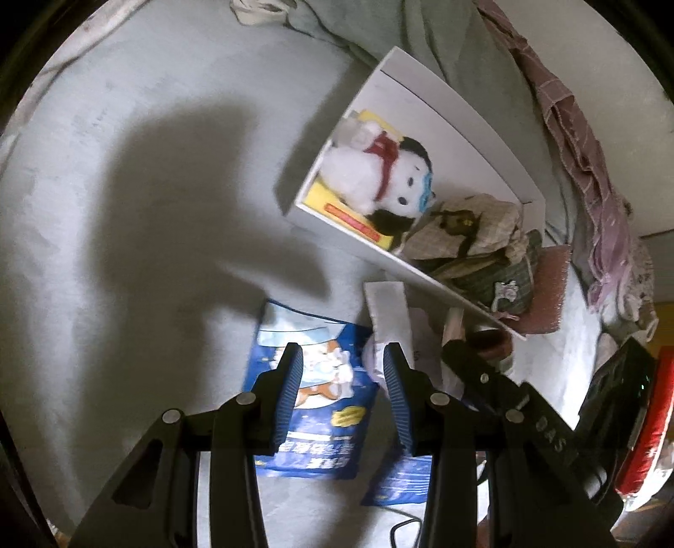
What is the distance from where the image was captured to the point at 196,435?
63 mm

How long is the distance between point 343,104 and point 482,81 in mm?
162

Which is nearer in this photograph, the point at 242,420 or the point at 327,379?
the point at 242,420

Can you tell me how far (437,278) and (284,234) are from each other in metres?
0.117

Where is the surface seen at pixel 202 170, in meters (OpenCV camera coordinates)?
(-0.094, -0.076, 0.144)

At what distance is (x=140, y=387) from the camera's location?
0.115 m

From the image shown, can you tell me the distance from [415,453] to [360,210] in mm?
132

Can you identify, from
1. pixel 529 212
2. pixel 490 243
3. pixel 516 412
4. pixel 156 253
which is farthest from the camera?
pixel 529 212

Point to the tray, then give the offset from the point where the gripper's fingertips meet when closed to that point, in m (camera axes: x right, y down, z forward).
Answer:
[400, 261], offset (0.036, -0.047, 0.025)

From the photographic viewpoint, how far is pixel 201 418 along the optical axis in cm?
7.0

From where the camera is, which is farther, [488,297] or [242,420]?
[488,297]

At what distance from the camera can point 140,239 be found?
12.4cm

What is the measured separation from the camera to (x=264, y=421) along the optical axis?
0.071 metres

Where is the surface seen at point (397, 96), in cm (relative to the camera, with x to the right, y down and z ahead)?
(5.3, -17.8, 19.7)

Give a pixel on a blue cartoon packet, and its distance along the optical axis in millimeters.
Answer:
(320, 405), 159 millimeters

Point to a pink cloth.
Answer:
(581, 139)

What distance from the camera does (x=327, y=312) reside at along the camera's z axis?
17.1 centimetres

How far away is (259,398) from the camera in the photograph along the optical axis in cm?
7.9

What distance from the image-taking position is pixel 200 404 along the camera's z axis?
0.131 m

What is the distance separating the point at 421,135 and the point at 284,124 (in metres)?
0.125
